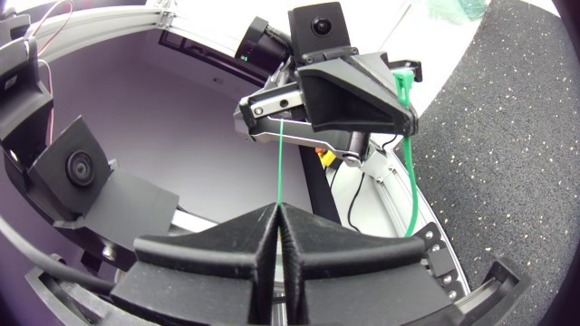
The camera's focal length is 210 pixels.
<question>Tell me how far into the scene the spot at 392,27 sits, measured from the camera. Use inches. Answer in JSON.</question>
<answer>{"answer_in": 22.6}</answer>
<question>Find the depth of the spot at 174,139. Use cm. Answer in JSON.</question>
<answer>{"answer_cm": 163.6}</answer>
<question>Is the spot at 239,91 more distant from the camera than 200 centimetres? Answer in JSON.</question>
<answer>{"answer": true}</answer>
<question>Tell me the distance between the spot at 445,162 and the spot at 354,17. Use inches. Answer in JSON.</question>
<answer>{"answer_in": 23.0}</answer>
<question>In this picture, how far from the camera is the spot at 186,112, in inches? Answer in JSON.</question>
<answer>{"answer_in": 79.2}</answer>
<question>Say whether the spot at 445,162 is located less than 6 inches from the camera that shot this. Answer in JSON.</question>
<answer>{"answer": false}</answer>
